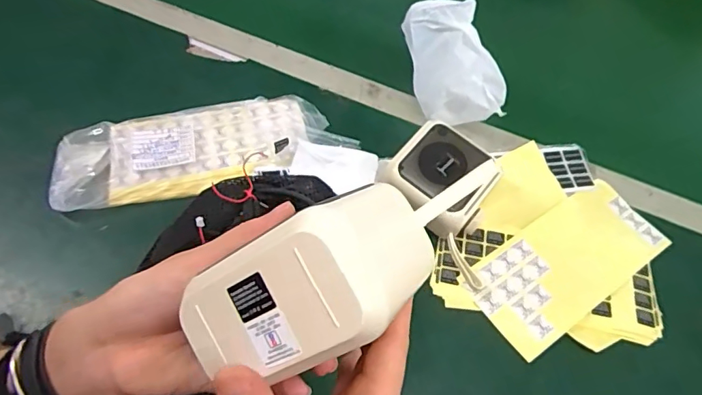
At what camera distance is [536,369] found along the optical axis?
424 mm

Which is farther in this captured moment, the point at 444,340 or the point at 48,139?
the point at 48,139

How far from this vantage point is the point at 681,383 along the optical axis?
0.424 metres

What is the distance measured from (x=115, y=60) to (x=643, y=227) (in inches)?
25.35

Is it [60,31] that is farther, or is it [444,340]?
[60,31]

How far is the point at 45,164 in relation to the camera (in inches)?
20.81

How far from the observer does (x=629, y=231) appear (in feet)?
1.636

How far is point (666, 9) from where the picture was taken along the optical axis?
0.758 meters

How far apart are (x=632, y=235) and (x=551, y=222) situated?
0.082m

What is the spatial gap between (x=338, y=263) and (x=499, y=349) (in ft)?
1.042

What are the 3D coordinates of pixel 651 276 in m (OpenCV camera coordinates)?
(0.291, 0.076, 0.475)

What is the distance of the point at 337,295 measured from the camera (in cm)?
17.2

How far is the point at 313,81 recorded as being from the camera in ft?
1.976

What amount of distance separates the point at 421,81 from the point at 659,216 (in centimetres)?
28.8

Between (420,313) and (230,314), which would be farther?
(420,313)

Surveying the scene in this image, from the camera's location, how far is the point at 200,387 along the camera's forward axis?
9.49 inches

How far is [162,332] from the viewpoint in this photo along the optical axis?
0.754 ft

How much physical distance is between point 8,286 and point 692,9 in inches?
37.85

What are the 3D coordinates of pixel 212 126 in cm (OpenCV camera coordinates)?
(-15.6, -8.0, 55.6)

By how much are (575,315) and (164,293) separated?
0.370m

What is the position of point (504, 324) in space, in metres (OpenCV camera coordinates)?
(0.138, 0.115, 0.443)

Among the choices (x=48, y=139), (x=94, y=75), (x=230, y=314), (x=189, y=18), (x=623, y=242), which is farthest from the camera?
(x=189, y=18)

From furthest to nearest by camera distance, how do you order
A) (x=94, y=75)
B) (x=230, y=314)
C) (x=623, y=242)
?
(x=94, y=75) > (x=623, y=242) > (x=230, y=314)
